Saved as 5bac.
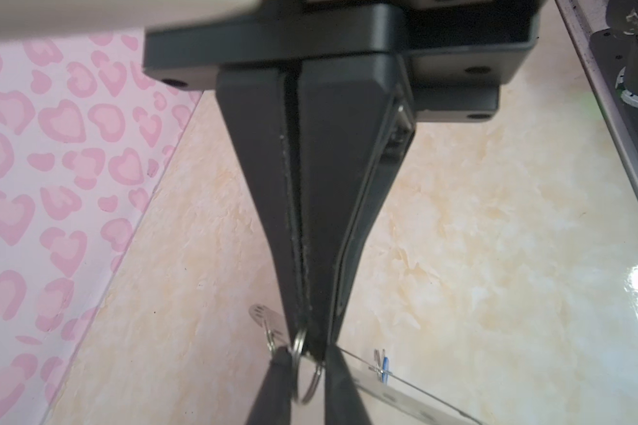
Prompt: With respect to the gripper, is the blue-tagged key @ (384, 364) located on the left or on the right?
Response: right

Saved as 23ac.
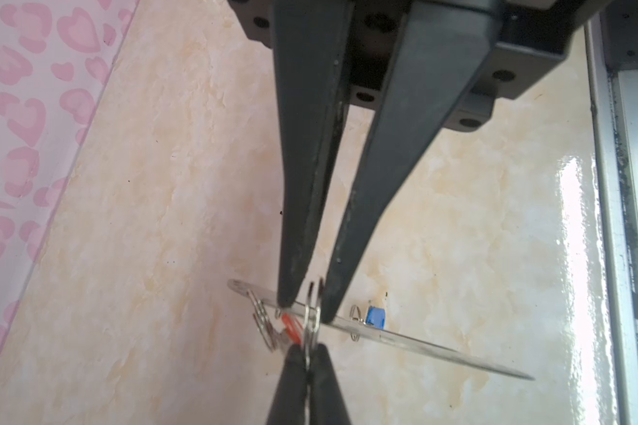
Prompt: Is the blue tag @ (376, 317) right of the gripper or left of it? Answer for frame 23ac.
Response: right

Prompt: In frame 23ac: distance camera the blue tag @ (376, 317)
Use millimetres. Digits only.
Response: 305

